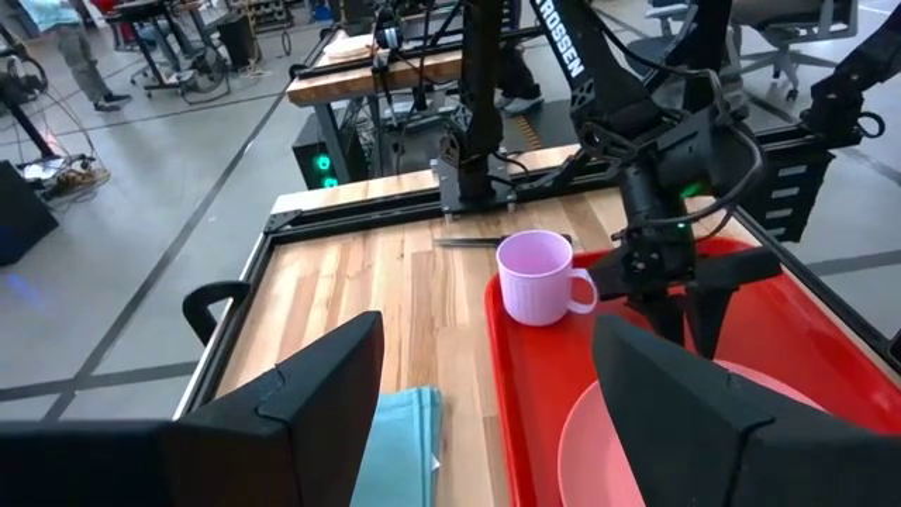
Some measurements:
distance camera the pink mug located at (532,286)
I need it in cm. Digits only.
51.8

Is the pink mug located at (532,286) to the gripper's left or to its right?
right

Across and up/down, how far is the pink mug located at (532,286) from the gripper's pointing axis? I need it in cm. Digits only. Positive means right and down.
[7.8, 15.2]

